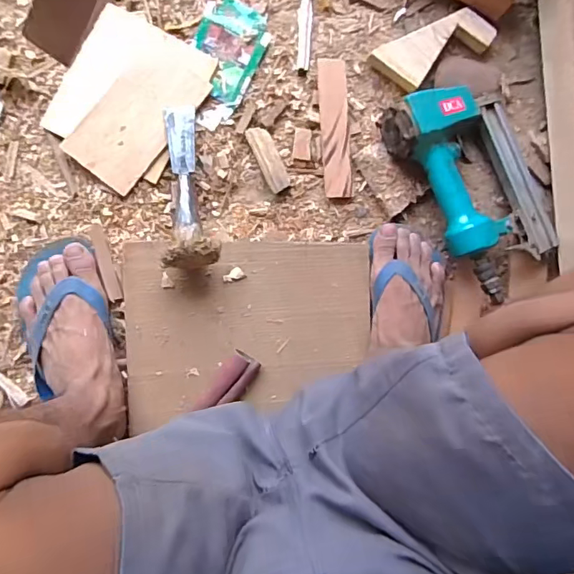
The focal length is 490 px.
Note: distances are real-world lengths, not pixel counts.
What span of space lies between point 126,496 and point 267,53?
0.526 metres

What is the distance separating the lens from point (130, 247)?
532 millimetres

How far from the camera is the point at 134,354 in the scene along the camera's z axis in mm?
538

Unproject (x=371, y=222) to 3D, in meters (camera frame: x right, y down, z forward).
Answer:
(0.106, -0.081, 0.610)

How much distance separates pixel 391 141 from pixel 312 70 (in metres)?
0.133

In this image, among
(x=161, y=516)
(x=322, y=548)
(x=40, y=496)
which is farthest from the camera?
(x=322, y=548)

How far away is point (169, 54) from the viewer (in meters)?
0.573

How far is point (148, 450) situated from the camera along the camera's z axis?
1.067 ft

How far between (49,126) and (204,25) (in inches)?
8.57

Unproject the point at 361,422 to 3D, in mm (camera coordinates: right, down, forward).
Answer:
(58, 106, 380)

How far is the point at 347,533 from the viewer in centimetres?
35.2

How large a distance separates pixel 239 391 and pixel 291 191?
0.246 meters

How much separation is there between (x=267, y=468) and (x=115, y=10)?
0.535m

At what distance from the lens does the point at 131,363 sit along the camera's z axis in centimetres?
53.8

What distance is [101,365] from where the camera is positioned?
19.69 inches

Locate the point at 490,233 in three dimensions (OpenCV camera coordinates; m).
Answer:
(0.232, -0.062, 0.556)

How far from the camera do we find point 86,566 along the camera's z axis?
21.1 cm

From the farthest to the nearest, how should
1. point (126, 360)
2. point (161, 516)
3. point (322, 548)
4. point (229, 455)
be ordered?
point (126, 360) > point (229, 455) > point (322, 548) > point (161, 516)

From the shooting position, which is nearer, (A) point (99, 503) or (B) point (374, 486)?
(A) point (99, 503)

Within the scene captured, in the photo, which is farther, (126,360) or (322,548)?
(126,360)

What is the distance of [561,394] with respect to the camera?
0.234m

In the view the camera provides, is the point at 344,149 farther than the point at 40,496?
Yes

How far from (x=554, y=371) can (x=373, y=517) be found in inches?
7.41
